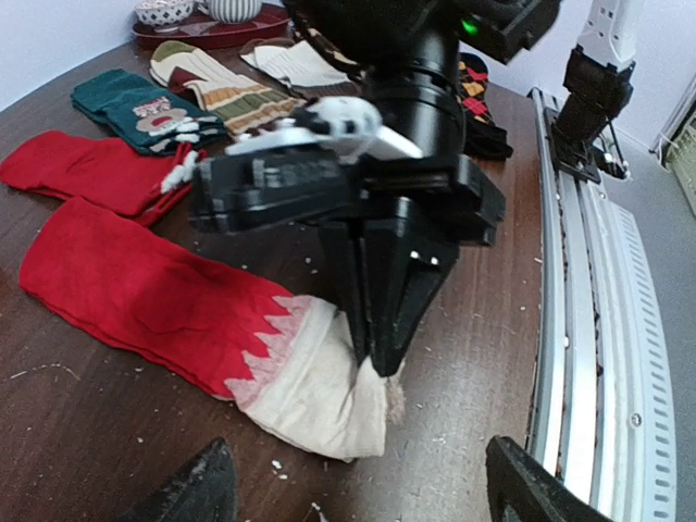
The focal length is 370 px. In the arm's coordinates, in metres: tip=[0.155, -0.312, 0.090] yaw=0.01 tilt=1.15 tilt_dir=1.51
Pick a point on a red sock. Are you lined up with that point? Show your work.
Red sock: at (158, 301)
Spot straight below the gripper: (336, 489)
Offset right in the picture ≈ -0.105 m
Offset up in the picture ≈ 0.084 m
Picture right, in the arm's axes = (cos(yaw), sin(yaw)) = (cos(0.01), sin(0.01)) = (1.000, 0.010)
Picture up, in the arm's axes = (-sin(yaw), cos(yaw)) = (-0.010, 1.000)
Move = offset right × picture right + offset up × picture up = -0.105 × (1.000, 0.010) + 0.084 × (-0.010, 1.000) = (-0.106, 0.083) m
Goal = tip + move = (0.155, -0.312) + (-0.106, 0.083) = (0.049, -0.229) m
Distance to move = √((-0.106)² + 0.083²) = 0.135 m
Lined up (within 0.02 m)? 0.135 ≥ 0.02, so no
